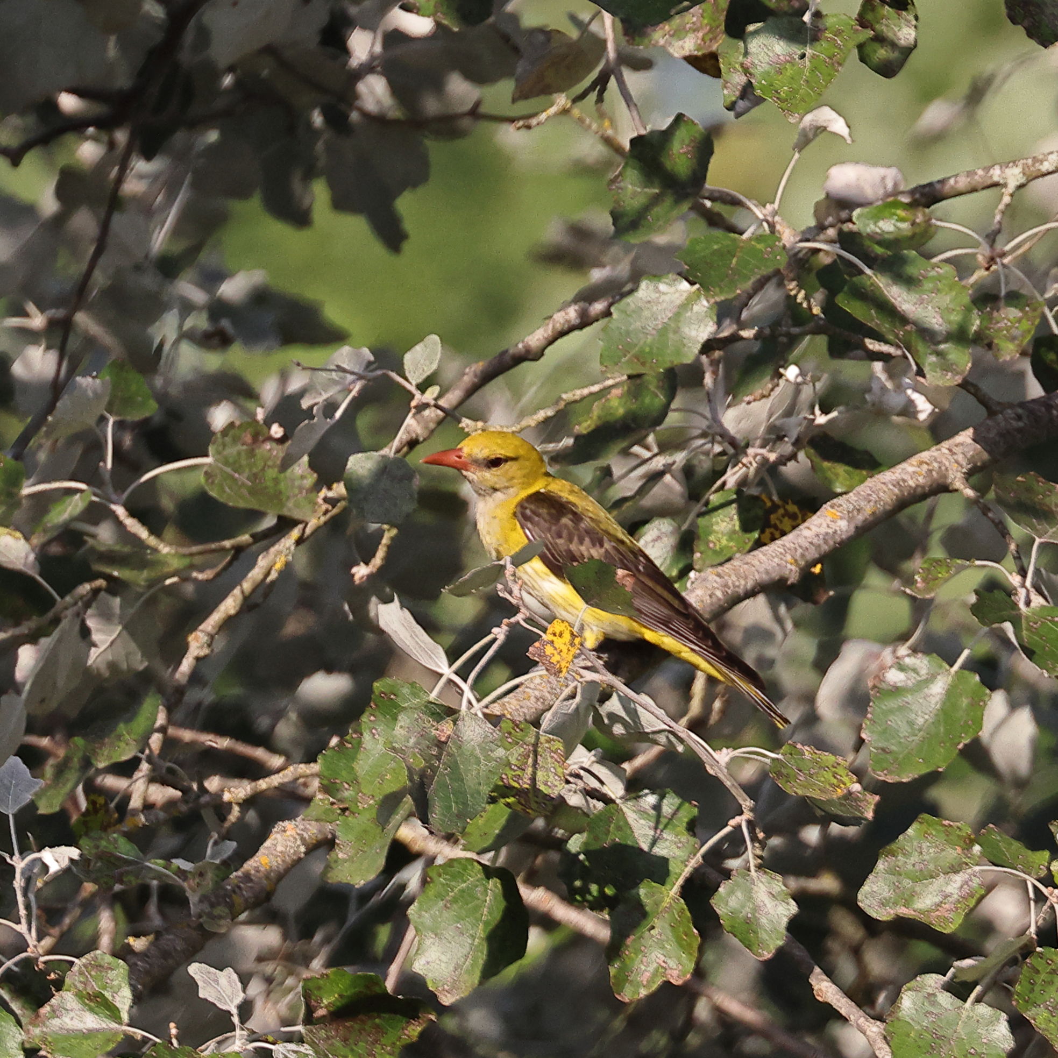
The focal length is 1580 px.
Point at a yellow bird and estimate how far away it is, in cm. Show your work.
Position in the image: (581, 542)
Opposite edges: (448, 449), (787, 723)
Size in pixels = √((787 − 448)² + (723 − 449)²) = 436 px
True size ≈ 23.9 cm
Depth = focal length × true size ÷ size in pixels = 1580 × 23.9 ÷ 436 = 86.6 cm
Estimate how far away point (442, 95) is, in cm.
77.3
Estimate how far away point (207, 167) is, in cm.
75.0
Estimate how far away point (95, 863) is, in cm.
61.3
